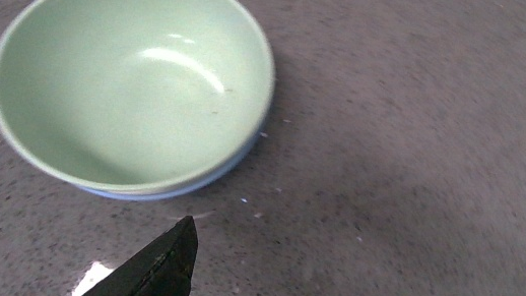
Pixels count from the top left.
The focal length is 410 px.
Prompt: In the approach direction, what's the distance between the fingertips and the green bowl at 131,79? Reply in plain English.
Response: 0.170 m from the fingertips.

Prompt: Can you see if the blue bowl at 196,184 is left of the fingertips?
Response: Yep

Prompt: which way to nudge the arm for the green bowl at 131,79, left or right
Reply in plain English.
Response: It's left for the green bowl at 131,79.

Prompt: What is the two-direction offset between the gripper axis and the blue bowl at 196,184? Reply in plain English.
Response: Move 0.073 m left and 0.055 m down.

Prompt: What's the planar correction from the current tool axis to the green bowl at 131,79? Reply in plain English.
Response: You'd move 0.134 m left and 0.031 m down.

